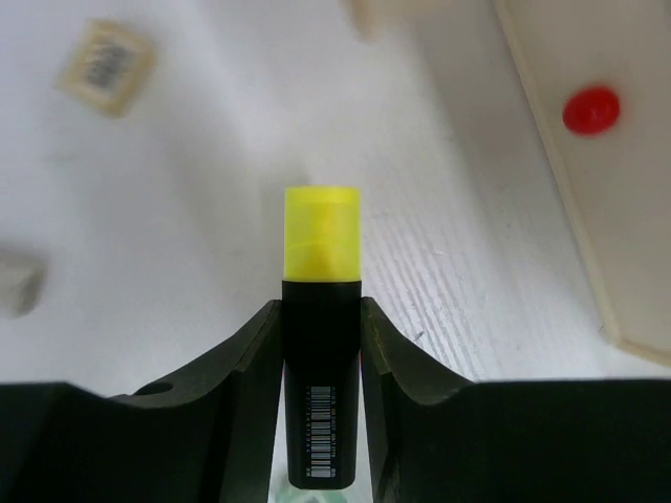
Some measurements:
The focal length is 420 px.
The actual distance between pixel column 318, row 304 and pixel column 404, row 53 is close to 0.130 meters.
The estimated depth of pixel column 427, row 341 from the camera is 0.202 meters.
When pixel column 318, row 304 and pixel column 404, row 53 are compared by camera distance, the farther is pixel column 404, row 53.
